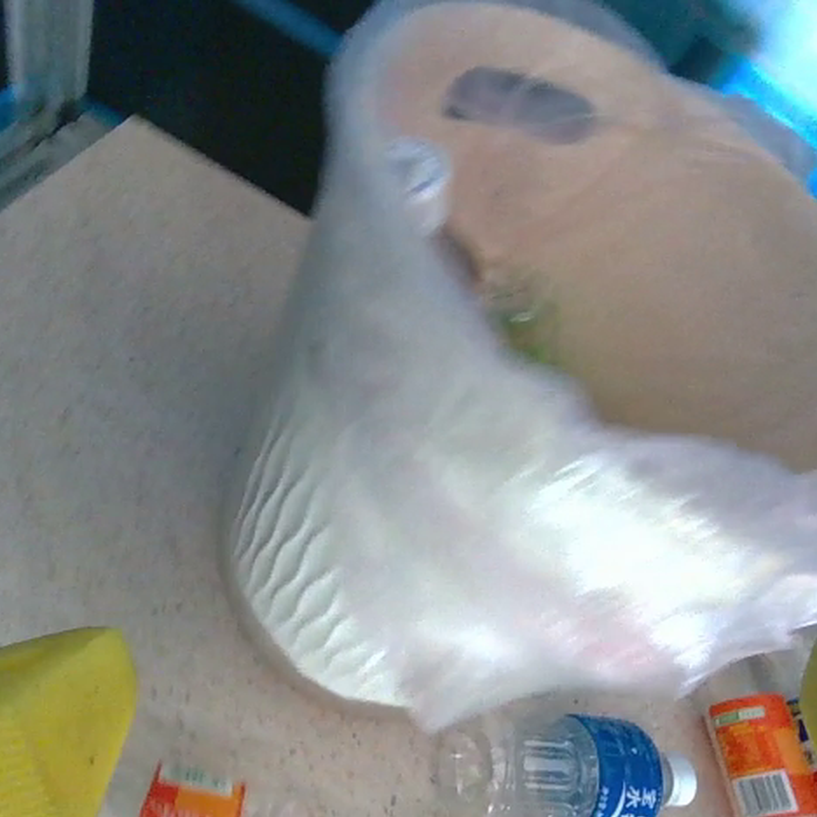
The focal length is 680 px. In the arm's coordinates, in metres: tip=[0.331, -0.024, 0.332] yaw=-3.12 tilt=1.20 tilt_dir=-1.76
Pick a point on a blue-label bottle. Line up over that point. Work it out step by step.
Blue-label bottle: pixel (571, 774)
Going straight down, the gripper lands: below the picture
Offset right in the picture ≈ 0.201 m
Offset up in the picture ≈ 0.048 m
Picture right, in the arm's axes = (cos(yaw), sin(yaw)) = (cos(-3.12), sin(-3.12)) = (-1.000, -0.022)
Picture up, in the arm's axes = (-sin(yaw), cos(yaw)) = (0.022, -1.000)
Move = offset right × picture right + offset up × picture up = 0.201 × (-1.000, -0.022) + 0.048 × (0.022, -1.000) = (-0.200, -0.052) m
Goal = tip + move = (0.331, -0.024) + (-0.200, -0.052) = (0.131, -0.076) m
Distance to move = √((-0.200)² + (-0.052)²) = 0.207 m
Lined up before the move (within 0.02 m)? 0.207 ≥ 0.02, so no
